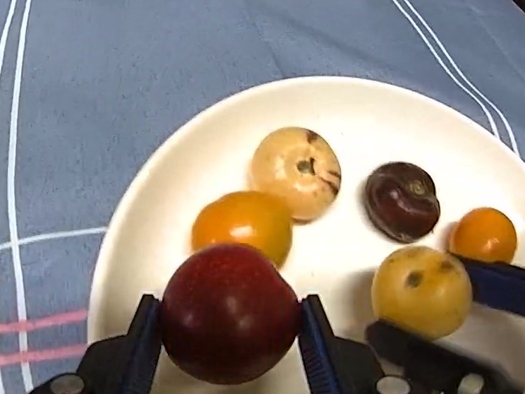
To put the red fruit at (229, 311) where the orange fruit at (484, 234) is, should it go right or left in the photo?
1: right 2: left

1

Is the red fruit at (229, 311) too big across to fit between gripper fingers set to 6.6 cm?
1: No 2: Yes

1

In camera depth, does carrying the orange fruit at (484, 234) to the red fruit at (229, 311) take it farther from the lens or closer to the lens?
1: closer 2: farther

1

